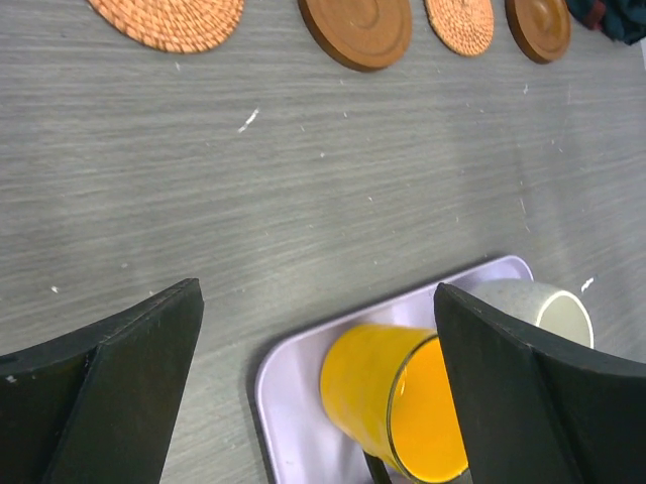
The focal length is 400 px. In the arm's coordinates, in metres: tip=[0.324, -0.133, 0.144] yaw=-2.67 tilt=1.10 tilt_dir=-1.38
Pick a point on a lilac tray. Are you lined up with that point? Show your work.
Lilac tray: pixel (310, 453)
Going straight down, the gripper lands at: (223, 293)
Offset right in the image ≈ 0.067 m
Offset up in the image ≈ -0.111 m
Image right, in the arm's axes = (cos(yaw), sin(yaw)) = (cos(-2.67), sin(-2.67)) = (-0.891, -0.454)
Image up, in the arm's axes = (-sin(yaw), cos(yaw)) = (0.454, -0.891)
Move = offset right × image right + offset up × image up = 0.067 × (-0.891, -0.454) + (-0.111) × (0.454, -0.891) = (-0.110, 0.068) m
Goal = tip + move = (0.324, -0.133) + (-0.110, 0.068) = (0.214, -0.065) m
Distance to move = √((-0.110)² + 0.068²) = 0.129 m
Lined up (within 0.02 m)? 0.129 ≥ 0.02, so no
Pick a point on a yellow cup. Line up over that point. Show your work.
Yellow cup: pixel (387, 395)
Going straight down, the gripper lands at: (223, 293)
Offset right in the image ≈ 0.068 m
Offset up in the image ≈ -0.055 m
Image right, in the arm's axes = (cos(yaw), sin(yaw)) = (cos(-2.67), sin(-2.67)) = (-0.891, -0.454)
Image up, in the arm's axes = (-sin(yaw), cos(yaw)) = (0.454, -0.891)
Move = offset right × image right + offset up × image up = 0.068 × (-0.891, -0.454) + (-0.055) × (0.454, -0.891) = (-0.086, 0.018) m
Goal = tip + move = (0.324, -0.133) + (-0.086, 0.018) = (0.238, -0.115) m
Distance to move = √((-0.086)² + 0.018²) = 0.088 m
Lined up before moving (within 0.02 m)? 0.088 ≥ 0.02, so no
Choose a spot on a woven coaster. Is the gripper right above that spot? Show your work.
Woven coaster: pixel (172, 25)
Going straight down, the gripper lands at: (223, 293)
Offset right in the image ≈ -0.045 m
Offset up in the image ≈ 0.169 m
Image right, in the arm's axes = (cos(yaw), sin(yaw)) = (cos(-2.67), sin(-2.67)) = (-0.891, -0.454)
Image up, in the arm's axes = (-sin(yaw), cos(yaw)) = (0.454, -0.891)
Move = offset right × image right + offset up × image up = -0.045 × (-0.891, -0.454) + 0.169 × (0.454, -0.891) = (0.117, -0.130) m
Goal = tip + move = (0.324, -0.133) + (0.117, -0.130) = (0.441, -0.263) m
Distance to move = √(0.117² + (-0.130)²) = 0.175 m
Lined up (within 0.02 m)? 0.175 ≥ 0.02, so no
